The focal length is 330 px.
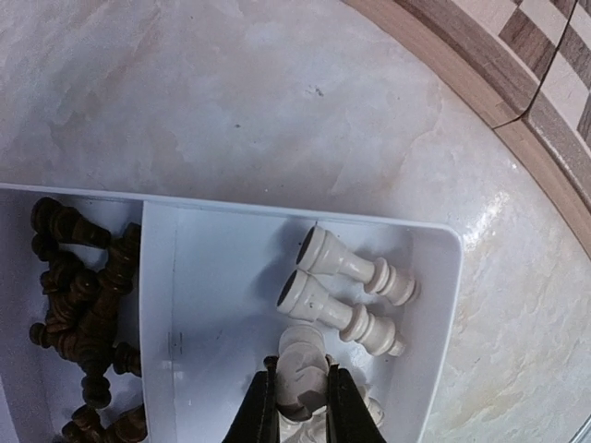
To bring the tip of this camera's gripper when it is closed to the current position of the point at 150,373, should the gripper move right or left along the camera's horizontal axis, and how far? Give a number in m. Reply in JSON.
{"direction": "left", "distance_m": 0.054}

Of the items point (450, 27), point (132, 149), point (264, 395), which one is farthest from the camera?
point (132, 149)

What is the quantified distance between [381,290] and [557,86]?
12.9 cm

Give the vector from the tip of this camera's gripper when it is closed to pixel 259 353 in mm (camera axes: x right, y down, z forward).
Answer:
(-17, 5, 36)

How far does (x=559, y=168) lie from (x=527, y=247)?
0.044 metres

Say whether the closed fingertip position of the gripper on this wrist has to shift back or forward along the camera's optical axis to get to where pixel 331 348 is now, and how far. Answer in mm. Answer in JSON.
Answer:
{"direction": "forward", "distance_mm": 36}

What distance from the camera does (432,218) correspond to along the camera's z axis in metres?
0.135

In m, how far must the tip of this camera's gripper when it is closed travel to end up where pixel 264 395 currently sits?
0.020

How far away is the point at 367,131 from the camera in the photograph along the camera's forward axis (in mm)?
132

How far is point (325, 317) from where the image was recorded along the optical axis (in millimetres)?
117

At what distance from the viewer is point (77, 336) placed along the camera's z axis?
0.111 metres

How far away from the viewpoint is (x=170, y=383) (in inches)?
4.85

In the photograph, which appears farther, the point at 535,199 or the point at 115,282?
the point at 535,199

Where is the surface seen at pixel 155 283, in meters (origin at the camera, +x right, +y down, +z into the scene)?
(-0.050, 0.022, 0.107)

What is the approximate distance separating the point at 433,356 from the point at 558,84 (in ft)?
0.451

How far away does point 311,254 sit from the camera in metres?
0.115

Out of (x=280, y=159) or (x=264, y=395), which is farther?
(x=280, y=159)

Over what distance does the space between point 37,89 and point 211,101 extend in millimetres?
102

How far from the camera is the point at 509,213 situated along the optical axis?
13.7cm

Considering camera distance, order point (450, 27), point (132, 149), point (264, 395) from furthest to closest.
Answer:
point (132, 149)
point (450, 27)
point (264, 395)

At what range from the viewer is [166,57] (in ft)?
0.418

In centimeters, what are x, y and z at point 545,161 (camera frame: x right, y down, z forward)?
(11.6, -2.8, 12.0)

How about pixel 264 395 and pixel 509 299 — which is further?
pixel 509 299

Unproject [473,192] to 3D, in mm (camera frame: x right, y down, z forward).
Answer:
(82, -14, 135)

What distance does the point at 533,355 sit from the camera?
14.0 centimetres

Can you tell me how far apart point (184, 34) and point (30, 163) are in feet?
0.328

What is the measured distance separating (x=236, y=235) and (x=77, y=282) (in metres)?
0.069
